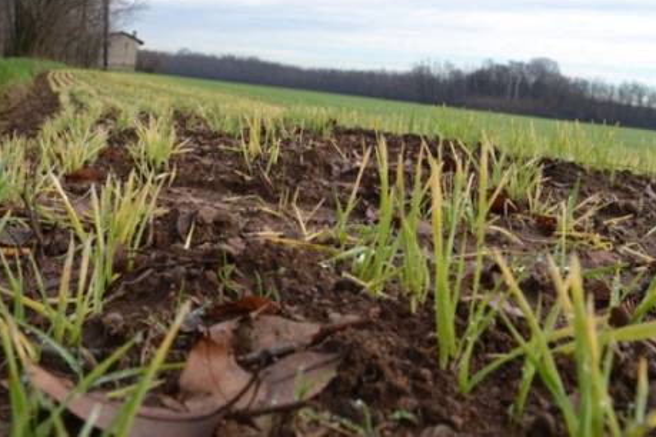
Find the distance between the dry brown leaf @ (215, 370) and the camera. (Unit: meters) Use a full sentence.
Along the camera's viewing axis, the dry brown leaf @ (215, 370) is 0.507 metres out.
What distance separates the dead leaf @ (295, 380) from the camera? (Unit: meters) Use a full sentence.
From the viewpoint of this photo, the dead leaf @ (295, 380) is 0.514 metres away.
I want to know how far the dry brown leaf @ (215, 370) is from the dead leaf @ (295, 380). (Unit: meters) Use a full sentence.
The Euclidean distance from the dry brown leaf @ (215, 370) to the dead leaf @ (295, 380) measures 0.036 metres.
